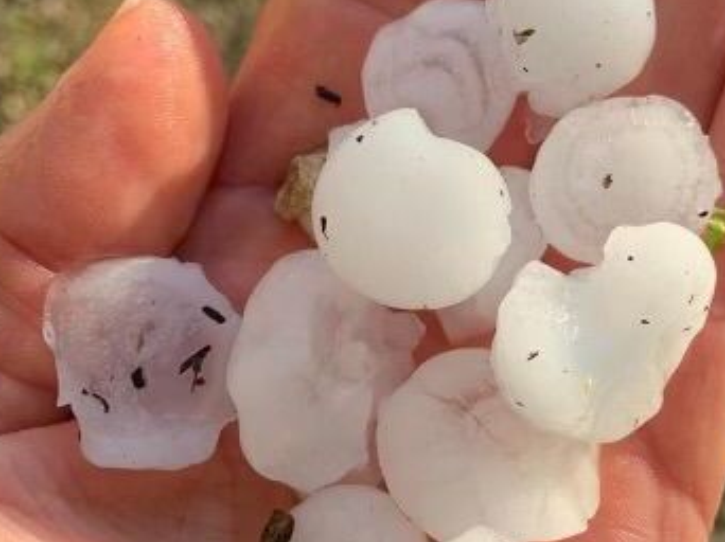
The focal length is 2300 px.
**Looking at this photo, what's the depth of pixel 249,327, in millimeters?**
256 millimeters

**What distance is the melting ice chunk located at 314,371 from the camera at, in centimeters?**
25.7 centimeters

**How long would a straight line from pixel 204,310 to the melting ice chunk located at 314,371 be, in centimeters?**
1.5 centimeters

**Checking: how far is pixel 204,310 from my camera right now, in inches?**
10.2 inches

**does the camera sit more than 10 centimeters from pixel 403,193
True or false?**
true

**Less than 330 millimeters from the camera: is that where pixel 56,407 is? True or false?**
true

